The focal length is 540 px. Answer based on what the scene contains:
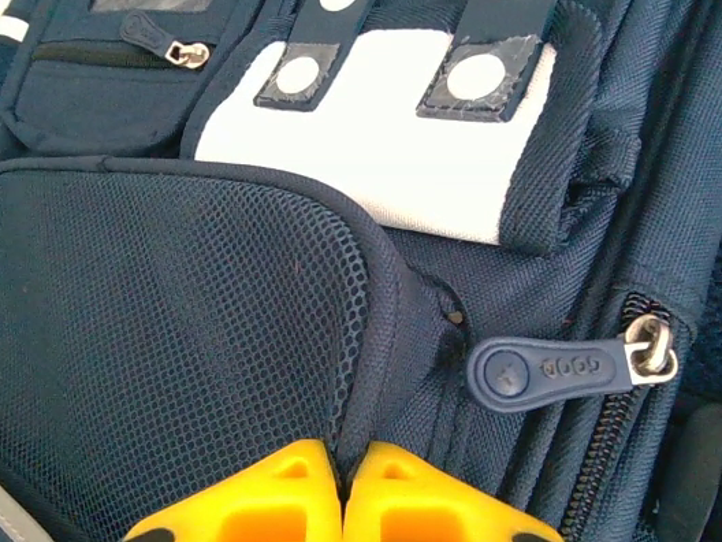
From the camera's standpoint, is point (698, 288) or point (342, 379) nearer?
point (342, 379)

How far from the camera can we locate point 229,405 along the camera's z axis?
11.6 cm

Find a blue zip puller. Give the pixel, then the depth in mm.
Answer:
(551, 371), 108 mm

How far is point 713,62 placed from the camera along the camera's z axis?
0.428 ft

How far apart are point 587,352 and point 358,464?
0.054 metres

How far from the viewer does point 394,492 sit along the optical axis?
2.88 inches

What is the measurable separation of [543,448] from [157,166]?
11.9cm

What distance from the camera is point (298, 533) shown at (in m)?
0.070

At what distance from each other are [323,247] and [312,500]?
5.3 centimetres

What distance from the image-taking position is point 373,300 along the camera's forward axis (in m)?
0.100

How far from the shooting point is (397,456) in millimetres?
85

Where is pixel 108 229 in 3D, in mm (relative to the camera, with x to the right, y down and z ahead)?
(-71, -12, 147)

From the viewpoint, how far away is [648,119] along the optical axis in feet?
0.434

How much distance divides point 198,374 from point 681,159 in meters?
0.121

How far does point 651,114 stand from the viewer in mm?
132

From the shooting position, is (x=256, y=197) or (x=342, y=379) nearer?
(x=342, y=379)

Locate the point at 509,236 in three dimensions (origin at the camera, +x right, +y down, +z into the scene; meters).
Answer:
(0.033, -0.008, 0.121)

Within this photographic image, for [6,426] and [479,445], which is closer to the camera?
[479,445]

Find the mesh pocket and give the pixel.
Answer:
[141, 330]
